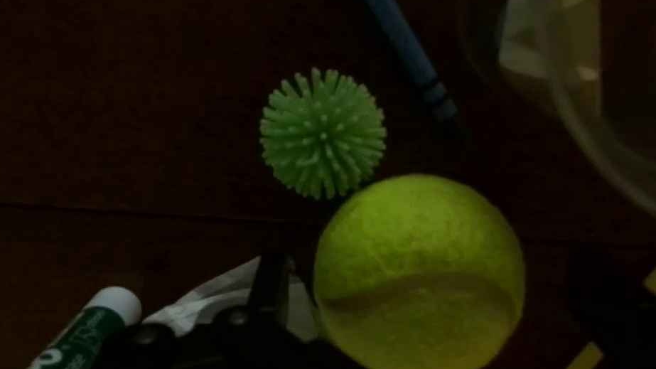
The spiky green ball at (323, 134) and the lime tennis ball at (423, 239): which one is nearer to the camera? The lime tennis ball
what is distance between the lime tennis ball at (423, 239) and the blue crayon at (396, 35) 7.2 cm
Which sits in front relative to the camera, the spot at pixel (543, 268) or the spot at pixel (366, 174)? The spot at pixel (366, 174)
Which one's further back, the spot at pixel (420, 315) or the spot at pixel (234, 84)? The spot at pixel (234, 84)
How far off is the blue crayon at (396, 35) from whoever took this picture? 17.1 cm
